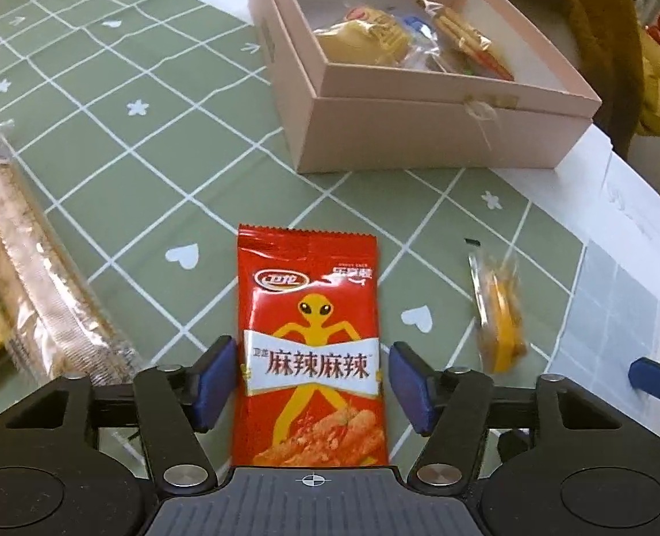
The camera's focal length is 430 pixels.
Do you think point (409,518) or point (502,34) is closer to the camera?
point (409,518)
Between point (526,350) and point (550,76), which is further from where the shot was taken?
point (550,76)
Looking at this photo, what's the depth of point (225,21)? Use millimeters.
282
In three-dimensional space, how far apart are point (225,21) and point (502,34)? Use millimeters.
224
